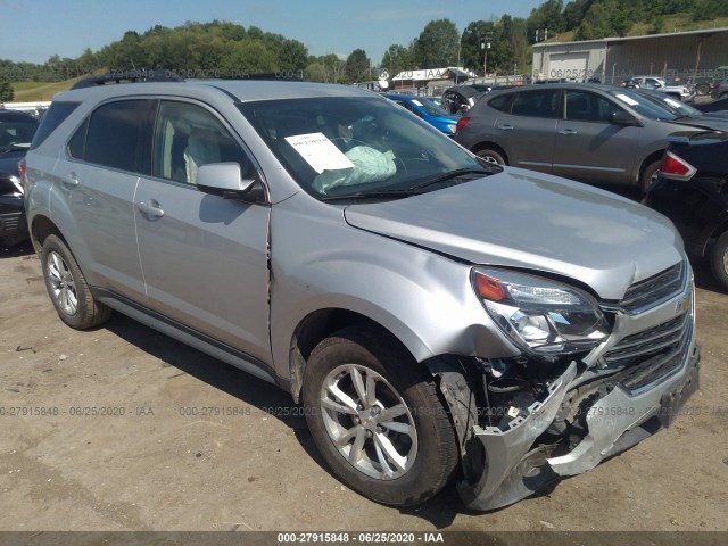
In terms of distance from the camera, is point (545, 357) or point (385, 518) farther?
point (385, 518)

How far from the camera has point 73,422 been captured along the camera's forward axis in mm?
3535

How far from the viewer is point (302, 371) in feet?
9.46

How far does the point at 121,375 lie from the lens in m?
4.07

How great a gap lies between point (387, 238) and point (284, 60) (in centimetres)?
8067

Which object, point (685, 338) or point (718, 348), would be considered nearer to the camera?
point (685, 338)

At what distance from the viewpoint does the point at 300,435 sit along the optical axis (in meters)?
3.30

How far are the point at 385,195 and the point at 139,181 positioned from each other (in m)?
1.64

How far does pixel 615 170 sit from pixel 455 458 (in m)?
6.77

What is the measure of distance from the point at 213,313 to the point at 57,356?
6.32 ft

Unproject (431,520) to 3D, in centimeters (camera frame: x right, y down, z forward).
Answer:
(30, 110, 262)

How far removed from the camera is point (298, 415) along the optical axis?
3.50 m

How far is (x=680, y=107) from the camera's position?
9.38m

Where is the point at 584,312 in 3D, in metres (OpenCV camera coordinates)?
(0.84, 0.15, 2.24)

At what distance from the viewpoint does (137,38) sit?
4066 centimetres

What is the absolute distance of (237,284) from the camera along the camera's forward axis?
9.88 feet

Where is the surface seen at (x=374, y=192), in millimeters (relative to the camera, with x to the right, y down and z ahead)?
(53, -394, 2893)

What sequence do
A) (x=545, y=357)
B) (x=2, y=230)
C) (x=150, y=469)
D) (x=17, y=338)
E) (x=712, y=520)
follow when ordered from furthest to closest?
(x=2, y=230) > (x=17, y=338) > (x=150, y=469) > (x=712, y=520) > (x=545, y=357)

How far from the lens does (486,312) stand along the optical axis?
218 cm

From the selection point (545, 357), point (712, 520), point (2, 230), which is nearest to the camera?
point (545, 357)

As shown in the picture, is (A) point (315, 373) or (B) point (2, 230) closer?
(A) point (315, 373)

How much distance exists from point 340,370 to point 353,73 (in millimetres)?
78762

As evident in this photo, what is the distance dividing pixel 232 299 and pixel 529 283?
1557 millimetres
